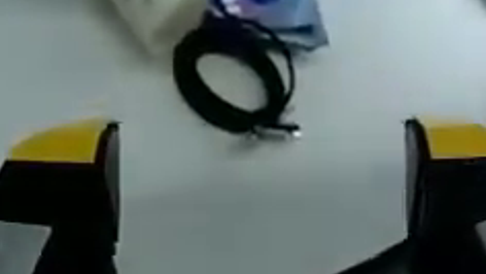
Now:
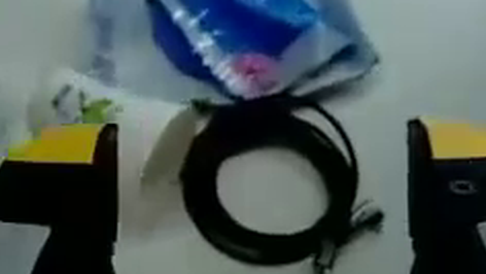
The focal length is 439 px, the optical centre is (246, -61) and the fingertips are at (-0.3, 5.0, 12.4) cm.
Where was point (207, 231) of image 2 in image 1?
[182, 89]
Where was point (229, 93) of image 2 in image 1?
[225, 12]
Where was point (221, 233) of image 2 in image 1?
[191, 93]
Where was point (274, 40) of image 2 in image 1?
out of view
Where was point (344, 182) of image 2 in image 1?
[279, 98]
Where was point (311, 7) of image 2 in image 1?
out of view
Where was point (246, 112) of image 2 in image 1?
[229, 28]
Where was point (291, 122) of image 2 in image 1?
[258, 48]
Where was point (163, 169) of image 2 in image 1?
[169, 36]
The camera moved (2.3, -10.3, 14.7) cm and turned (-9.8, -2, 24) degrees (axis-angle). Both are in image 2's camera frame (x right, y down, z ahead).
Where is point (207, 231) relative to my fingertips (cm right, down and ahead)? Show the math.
Same point in image 1: (182, 89)
Lens distortion: too large to triangulate
Estimated depth ≈ 21.2 cm
Right of the camera ≈ -2.3 cm
Down from the camera ≈ 16.9 cm
Offset = (right, down, depth) − fingertips = (-2.3, 16.9, 21.2) − (-0.3, 5.0, 12.4) = (-2.0, 11.9, 8.8) cm
Between the fingers? no
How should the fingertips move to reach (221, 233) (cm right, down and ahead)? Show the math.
Same point in image 1: (191, 93)
Lens distortion: too large to triangulate
Estimated depth ≈ 21.1 cm
Right of the camera ≈ -1.5 cm
Down from the camera ≈ 16.9 cm
Offset = (right, down, depth) − fingertips = (-1.5, 16.9, 21.1) − (-0.3, 5.0, 12.4) = (-1.2, 11.9, 8.7) cm
Between the fingers? no
